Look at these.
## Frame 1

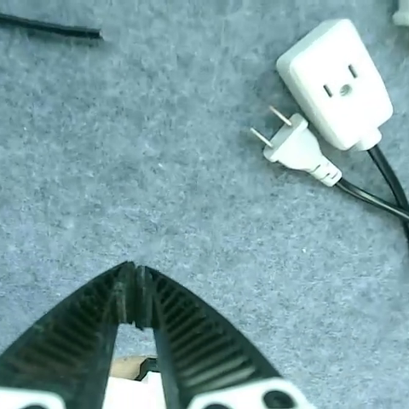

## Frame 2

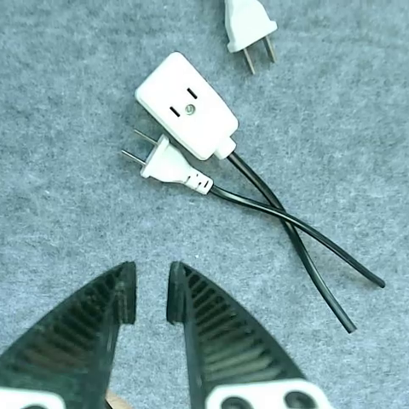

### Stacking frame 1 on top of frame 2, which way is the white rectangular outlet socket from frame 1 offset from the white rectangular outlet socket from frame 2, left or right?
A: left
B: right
B

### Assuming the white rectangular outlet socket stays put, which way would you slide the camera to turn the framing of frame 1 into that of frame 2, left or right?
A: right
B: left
A

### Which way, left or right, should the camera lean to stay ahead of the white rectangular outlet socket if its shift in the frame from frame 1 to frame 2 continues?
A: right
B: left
B

